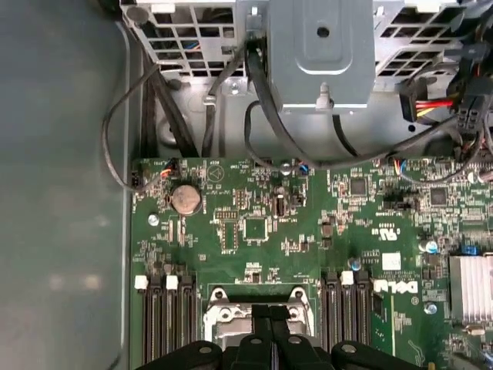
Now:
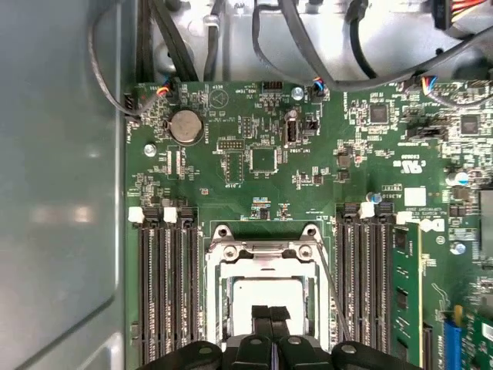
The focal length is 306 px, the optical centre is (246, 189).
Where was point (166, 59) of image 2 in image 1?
[168, 133]
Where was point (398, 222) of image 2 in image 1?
[375, 289]
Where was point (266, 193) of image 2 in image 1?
[257, 259]
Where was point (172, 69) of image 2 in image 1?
[174, 142]
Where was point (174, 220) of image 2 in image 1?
[175, 287]
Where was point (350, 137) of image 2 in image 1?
[332, 208]
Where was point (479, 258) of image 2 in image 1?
[450, 317]
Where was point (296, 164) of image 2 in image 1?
[284, 232]
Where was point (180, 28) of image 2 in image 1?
[181, 105]
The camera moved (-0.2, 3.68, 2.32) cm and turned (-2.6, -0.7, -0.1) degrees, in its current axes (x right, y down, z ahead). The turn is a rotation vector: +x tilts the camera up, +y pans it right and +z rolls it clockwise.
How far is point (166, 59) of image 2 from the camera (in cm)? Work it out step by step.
In image 1: (168, 133)
Lens distortion: small
With the camera's turn undone = (168, 133) rotated by (2.6, 0.7, 0.1) degrees = (171, 119)
Parallax in y = 119 - 59 = 60 px
Pixels from centre = 119 - 189 = -70 px
Depth = (focal length * move down - pixels from centre * move ahead) / parallax = (306 * 3.68 - (-70) * 2.32) / 60 = (1126.08 - (-162.4)) / 60 = 1288.48 / 60 = 21.5 cm
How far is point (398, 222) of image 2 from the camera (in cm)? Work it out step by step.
In image 1: (375, 289)
Lens distortion: small
With the camera's turn undone = (375, 289) rotated by (2.6, 0.7, 0.1) degrees = (377, 275)
Parallax in y = 275 - 222 = 53 px
Pixels from centre = 275 - 189 = 86 px
Depth = (focal length * move down - pixels from centre * move ahead) / parallax = (306 * 3.68 - 86 * 2.32) / 53 = (1126.08 - 199.52) / 53 = 926.56 / 53 = 17.5 cm
